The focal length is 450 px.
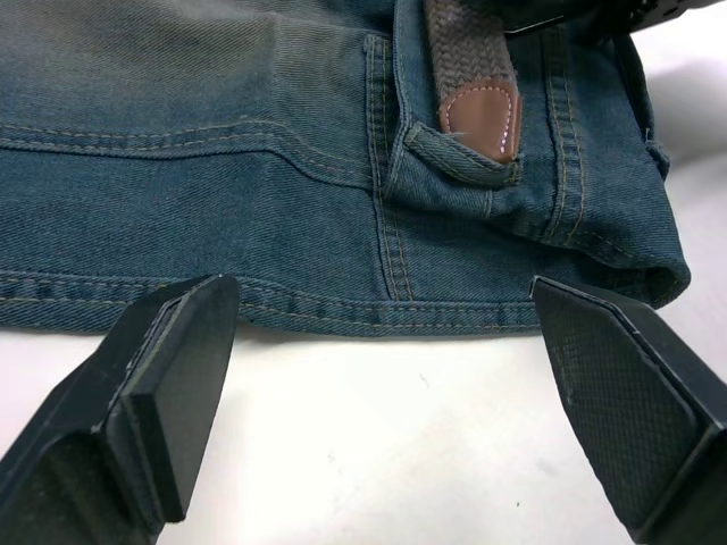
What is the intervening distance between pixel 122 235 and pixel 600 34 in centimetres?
20.2

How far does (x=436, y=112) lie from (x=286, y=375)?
10.4cm

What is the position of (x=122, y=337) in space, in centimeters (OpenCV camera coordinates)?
(-3.6, 1.0, 6.7)

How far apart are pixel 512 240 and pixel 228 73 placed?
0.127 meters

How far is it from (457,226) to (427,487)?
90 mm

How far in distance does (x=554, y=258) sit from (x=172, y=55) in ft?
0.554

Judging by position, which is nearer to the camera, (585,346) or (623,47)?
(585,346)

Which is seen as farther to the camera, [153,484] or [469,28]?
[469,28]

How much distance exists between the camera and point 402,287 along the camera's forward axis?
0.505 feet

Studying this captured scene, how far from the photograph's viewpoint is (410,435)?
138mm

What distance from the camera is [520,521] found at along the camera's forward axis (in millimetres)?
130

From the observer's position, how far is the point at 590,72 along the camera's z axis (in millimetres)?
186

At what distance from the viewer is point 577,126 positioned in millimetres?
168

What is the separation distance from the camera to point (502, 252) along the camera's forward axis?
17.0 cm

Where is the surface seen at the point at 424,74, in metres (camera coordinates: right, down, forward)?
(0.022, -0.073, 0.164)

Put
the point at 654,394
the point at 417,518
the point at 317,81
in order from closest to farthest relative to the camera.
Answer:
the point at 654,394
the point at 417,518
the point at 317,81

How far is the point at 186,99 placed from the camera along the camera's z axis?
166mm

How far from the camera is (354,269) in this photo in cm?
15.3

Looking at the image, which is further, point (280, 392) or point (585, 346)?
point (280, 392)

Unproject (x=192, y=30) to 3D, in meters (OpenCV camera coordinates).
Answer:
(-0.068, -0.096, 0.176)

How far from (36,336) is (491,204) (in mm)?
145

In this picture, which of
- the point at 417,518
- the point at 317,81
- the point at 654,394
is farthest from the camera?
the point at 317,81

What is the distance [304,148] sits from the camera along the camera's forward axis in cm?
16.2
